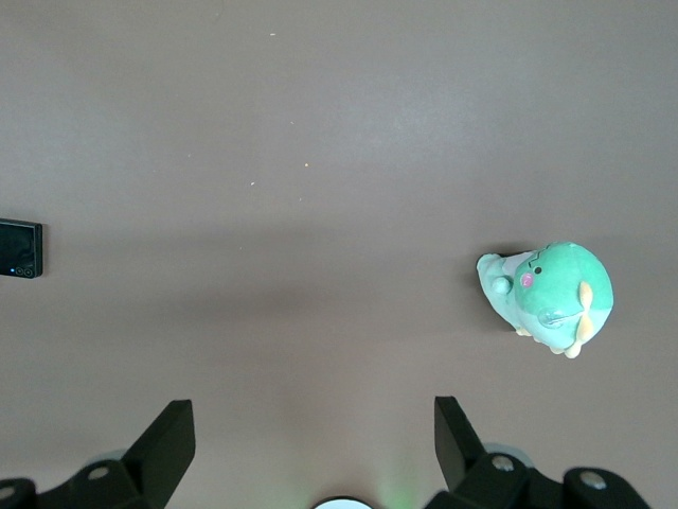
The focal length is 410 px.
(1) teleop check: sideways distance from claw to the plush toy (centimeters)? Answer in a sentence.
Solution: It's 24.4 cm right.
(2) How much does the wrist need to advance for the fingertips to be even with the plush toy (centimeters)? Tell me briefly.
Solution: The plush toy: 28.0 cm.
